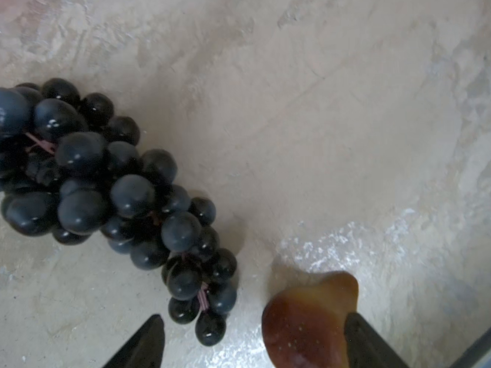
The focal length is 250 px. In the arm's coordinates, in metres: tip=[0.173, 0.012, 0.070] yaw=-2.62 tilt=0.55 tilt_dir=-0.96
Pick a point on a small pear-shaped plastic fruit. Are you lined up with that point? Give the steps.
Small pear-shaped plastic fruit: pixel (306, 312)
Going straight down, the gripper lands at: (255, 280)
Offset right in the image ≈ 0.024 m
Offset up in the image ≈ -0.004 m
Image right, in the arm's axes = (cos(yaw), sin(yaw)) = (cos(-2.62), sin(-2.62)) = (-0.867, -0.498)
Image up, in the arm's axes = (-sin(yaw), cos(yaw)) = (0.498, -0.867)
Move = offset right × image right + offset up × image up = 0.024 × (-0.867, -0.498) + (-0.004) × (0.498, -0.867) = (-0.023, -0.008) m
Target = tip + move = (0.173, 0.012) + (-0.023, -0.008) = (0.150, 0.004) m
Distance to move = √((-0.023)² + (-0.008)²) = 0.024 m
Lined up (within 0.02 m)? 0.024 ≥ 0.02, so no
